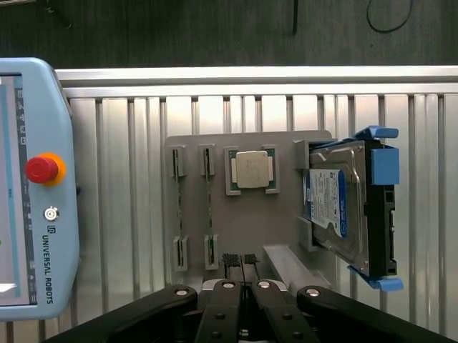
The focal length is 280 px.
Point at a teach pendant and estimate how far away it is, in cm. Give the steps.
Location: (29, 186)
Edge pixels: (39, 59), (39, 319)
Apparent span = 319 - 59 = 260 px
Real span ≈ 29.5 cm
Depth = focal length × real span / apparent span = 280 × 29.5 / 260 = 31.8 cm
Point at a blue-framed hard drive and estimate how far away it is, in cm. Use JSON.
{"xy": [343, 204], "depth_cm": 23.7}
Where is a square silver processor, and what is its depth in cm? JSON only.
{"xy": [251, 169], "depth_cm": 33.4}
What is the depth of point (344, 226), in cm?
23.8
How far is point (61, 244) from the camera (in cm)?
31.6
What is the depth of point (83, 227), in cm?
35.2
